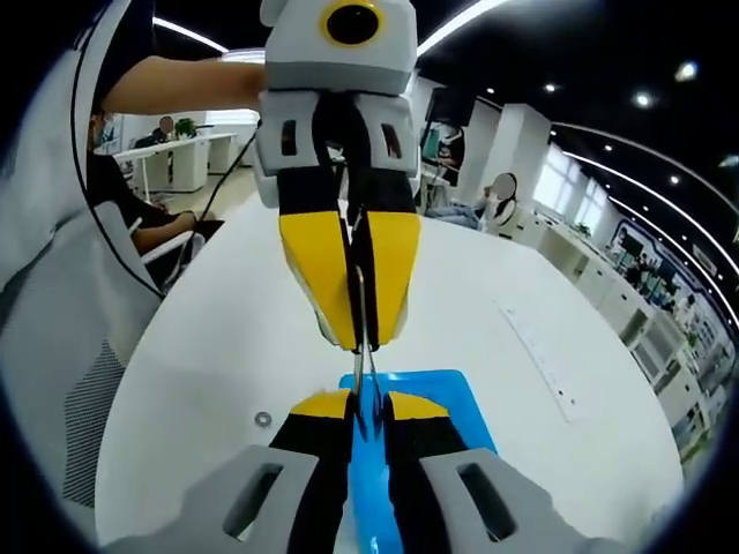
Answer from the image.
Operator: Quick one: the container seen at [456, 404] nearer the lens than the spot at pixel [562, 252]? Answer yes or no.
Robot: yes
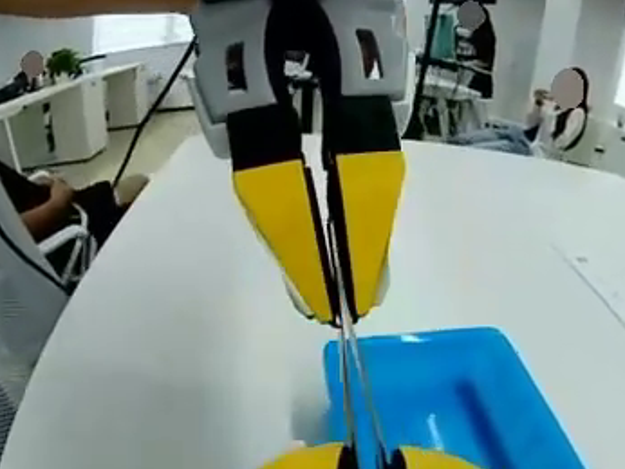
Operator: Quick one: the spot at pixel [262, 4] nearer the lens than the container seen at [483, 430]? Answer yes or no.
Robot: yes
